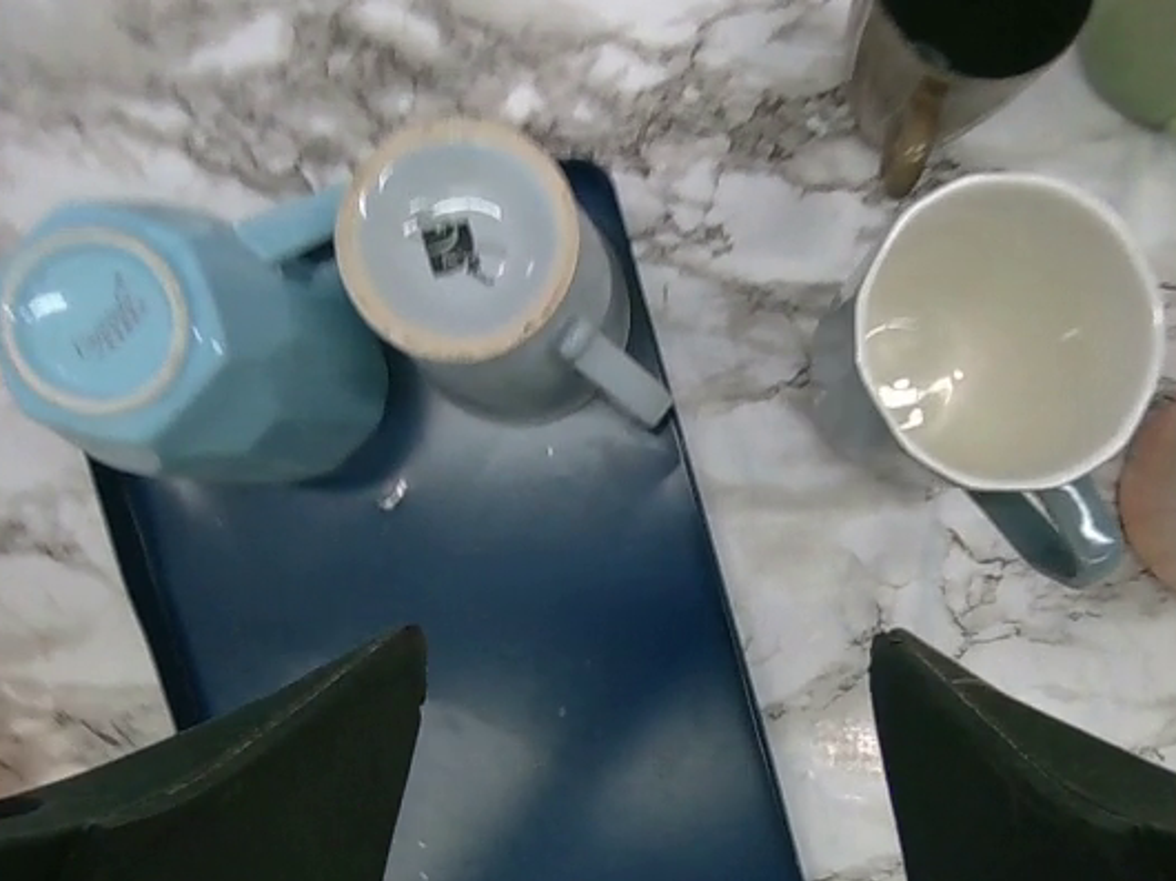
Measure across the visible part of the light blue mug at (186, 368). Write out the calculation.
True size ≈ 7.4 cm
Edge pixels: (178, 206), (192, 477)
Size in pixels = √((192 − 178)² + (477 − 206)²) = 271 px
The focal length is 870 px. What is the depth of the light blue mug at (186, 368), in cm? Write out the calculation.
Distance = focal length × true size ÷ size in pixels = 870 × 7.4 ÷ 271 = 23.8 cm
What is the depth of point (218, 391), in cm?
22.6
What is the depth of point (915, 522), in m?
0.341
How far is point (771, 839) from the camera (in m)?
0.344
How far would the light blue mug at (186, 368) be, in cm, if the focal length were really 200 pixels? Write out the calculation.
Distance = focal length × true size ÷ size in pixels = 200 × 7.4 ÷ 271 = 5.5 cm
